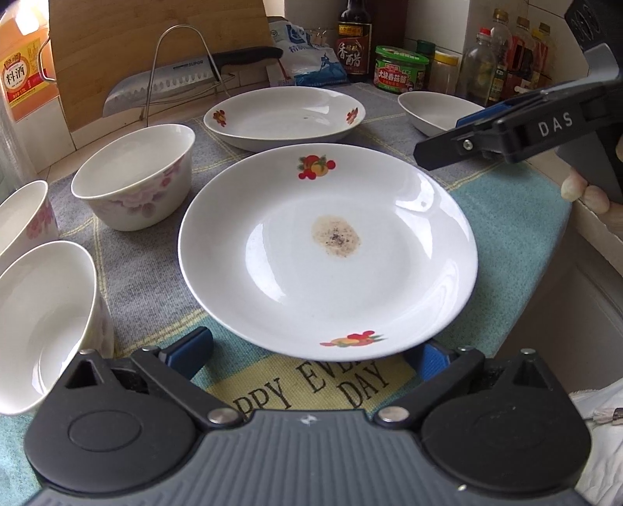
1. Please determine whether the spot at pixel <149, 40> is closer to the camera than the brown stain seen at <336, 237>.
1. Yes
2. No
2
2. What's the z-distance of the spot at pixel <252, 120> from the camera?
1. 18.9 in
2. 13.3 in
2
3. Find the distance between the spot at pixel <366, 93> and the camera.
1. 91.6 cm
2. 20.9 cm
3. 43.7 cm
3
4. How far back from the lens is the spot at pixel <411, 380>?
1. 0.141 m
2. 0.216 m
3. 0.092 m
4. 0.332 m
1
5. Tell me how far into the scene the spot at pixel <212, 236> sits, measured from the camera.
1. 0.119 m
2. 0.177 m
2
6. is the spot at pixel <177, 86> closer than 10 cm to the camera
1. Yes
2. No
2
